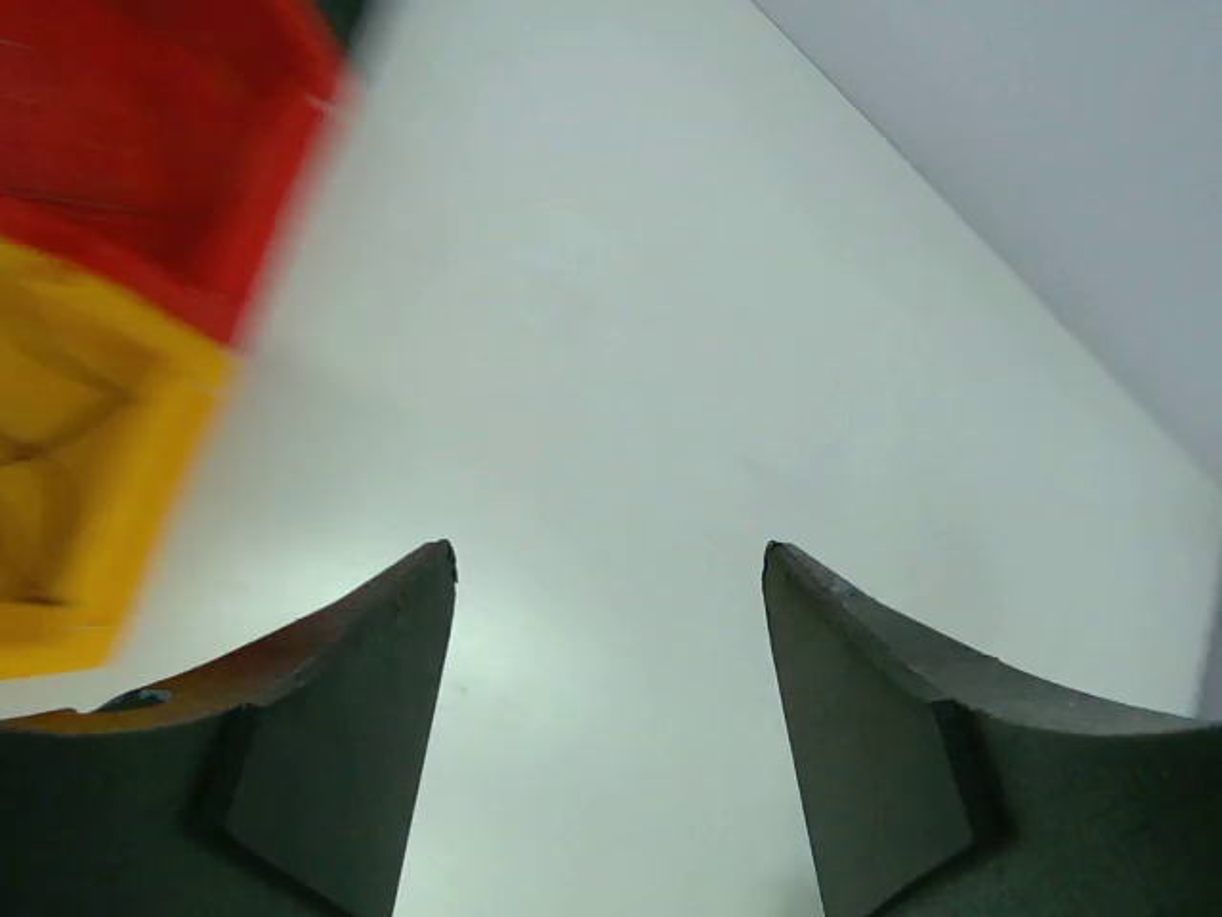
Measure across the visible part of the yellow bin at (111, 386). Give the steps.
Physical span ≈ 12.2 cm
Opposite edges: (116, 285), (116, 640)
Span in the image = 640 - 285 = 355 px
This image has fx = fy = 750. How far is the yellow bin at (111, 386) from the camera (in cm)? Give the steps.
Distance from the camera = focal length · physical span / span in the image = 750 · 12.2 / 355 = 25.8 cm
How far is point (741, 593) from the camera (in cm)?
45.5
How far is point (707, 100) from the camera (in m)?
0.438
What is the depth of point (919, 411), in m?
0.546
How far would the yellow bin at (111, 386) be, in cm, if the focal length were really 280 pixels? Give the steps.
Distance from the camera = focal length · physical span / span in the image = 280 · 12.2 / 355 = 9.6 cm
